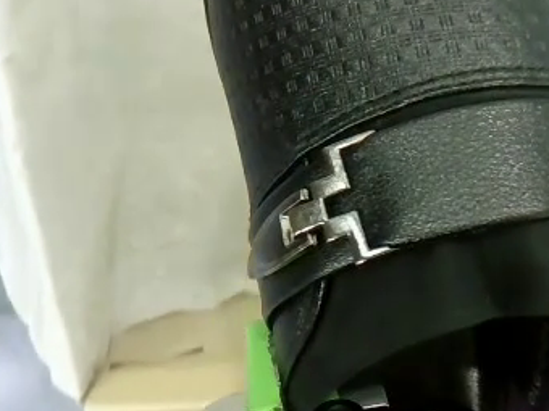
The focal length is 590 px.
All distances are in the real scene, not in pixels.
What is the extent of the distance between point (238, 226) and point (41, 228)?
141 millimetres

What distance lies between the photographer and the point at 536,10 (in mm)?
109

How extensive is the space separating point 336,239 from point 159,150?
23.8 cm

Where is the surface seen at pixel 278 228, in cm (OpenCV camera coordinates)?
(0.1, 0.5, 12.3)

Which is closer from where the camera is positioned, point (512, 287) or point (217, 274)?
point (512, 287)

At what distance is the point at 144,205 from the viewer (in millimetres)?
328

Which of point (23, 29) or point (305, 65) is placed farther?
point (23, 29)

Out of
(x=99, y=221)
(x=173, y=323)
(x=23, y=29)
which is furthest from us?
(x=173, y=323)

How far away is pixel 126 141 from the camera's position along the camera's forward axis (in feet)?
1.076

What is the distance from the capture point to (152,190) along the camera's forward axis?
0.336 meters

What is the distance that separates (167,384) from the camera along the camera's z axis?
0.876 ft

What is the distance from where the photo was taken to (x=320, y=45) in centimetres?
11.7

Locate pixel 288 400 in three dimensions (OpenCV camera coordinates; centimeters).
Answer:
(0.4, 4.3, 12.4)

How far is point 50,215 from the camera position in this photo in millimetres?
235

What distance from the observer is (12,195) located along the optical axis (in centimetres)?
22.8

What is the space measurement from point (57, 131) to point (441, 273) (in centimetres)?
18.6

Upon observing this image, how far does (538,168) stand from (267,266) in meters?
0.060

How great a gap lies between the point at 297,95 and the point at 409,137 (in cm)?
2.7

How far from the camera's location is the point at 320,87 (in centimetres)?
11.7

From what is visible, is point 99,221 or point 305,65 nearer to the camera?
point 305,65

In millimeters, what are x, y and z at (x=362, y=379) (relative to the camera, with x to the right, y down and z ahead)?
(20, 39, 128)

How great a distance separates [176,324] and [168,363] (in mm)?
37

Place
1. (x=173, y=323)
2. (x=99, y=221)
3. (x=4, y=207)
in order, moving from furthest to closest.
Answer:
(x=173, y=323) > (x=99, y=221) > (x=4, y=207)
